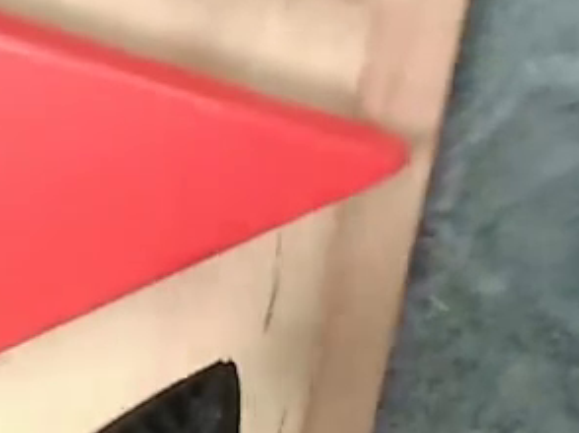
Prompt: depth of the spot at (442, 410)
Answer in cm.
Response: 14.9

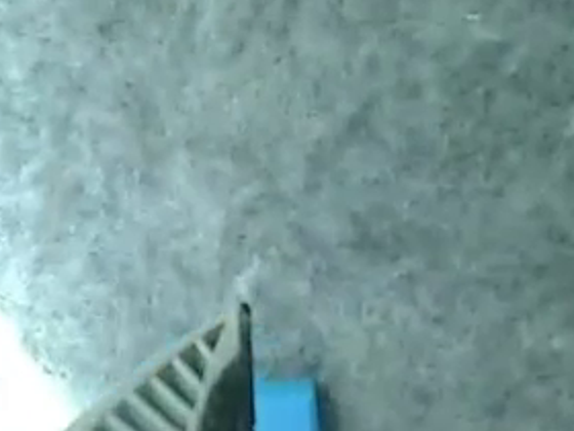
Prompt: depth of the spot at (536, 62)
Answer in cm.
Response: 15.0

